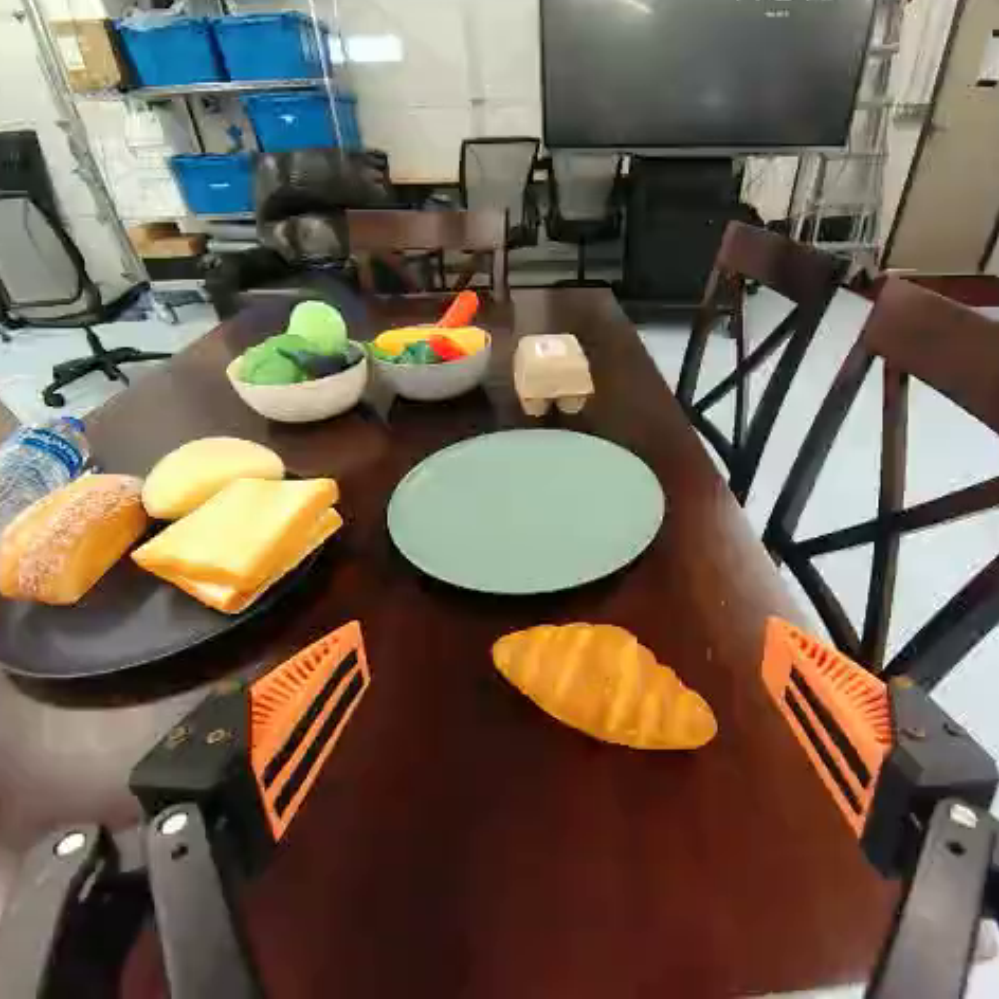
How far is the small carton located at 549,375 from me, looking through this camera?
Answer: Approximately 612 mm.
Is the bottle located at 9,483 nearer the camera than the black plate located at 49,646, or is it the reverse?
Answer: The black plate is closer to the camera.
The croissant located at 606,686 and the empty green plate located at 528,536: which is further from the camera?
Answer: The empty green plate, it's more distant.
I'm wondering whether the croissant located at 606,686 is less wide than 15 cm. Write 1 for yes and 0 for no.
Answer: 1
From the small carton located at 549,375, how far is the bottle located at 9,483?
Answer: Approximately 524 mm.
